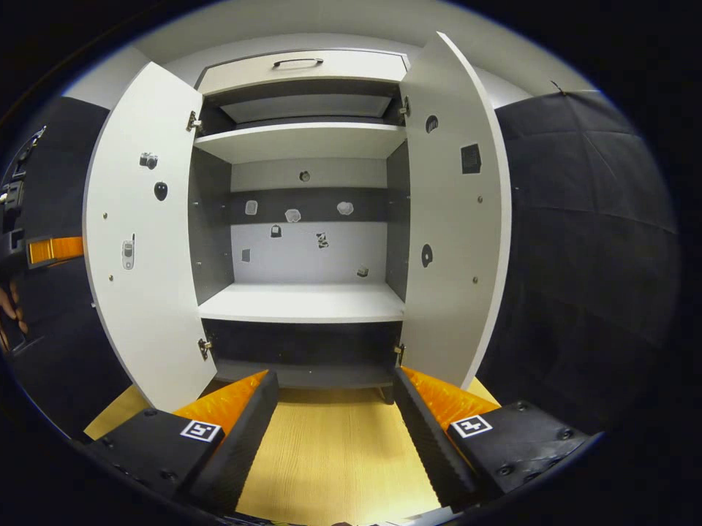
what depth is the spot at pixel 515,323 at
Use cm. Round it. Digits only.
74
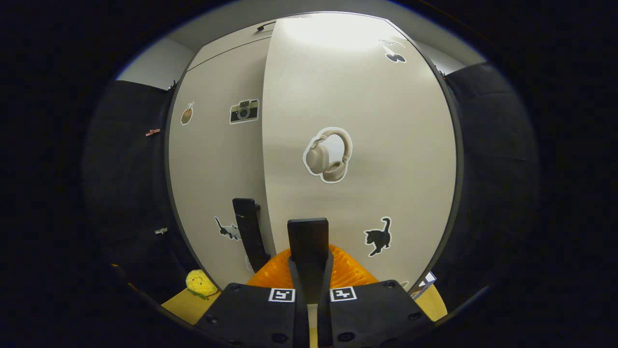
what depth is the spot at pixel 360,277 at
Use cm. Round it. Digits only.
8
